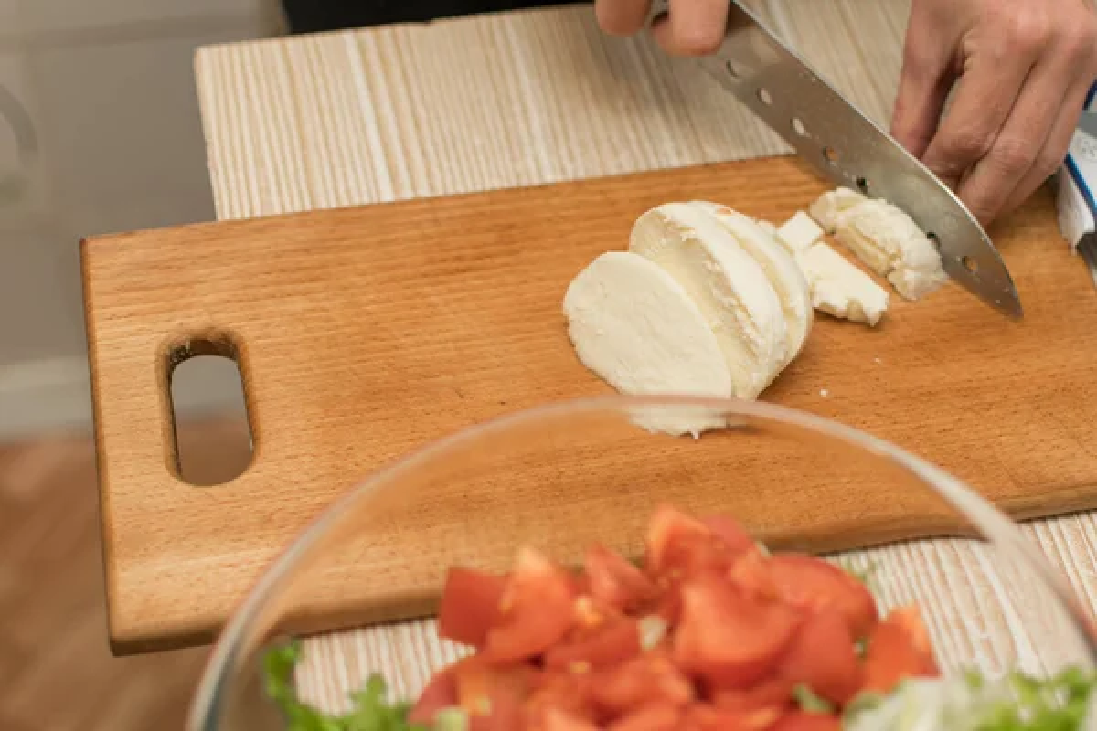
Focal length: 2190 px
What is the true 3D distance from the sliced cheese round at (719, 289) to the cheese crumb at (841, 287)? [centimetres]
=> Looks like 5.7 cm.
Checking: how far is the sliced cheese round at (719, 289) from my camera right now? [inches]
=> Somewhere near 28.8 in.
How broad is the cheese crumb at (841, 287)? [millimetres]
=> Just about 20 mm.
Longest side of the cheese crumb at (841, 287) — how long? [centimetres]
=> Around 3.6 cm, longest side.
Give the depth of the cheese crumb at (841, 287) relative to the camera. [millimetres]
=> 768 mm from the camera.
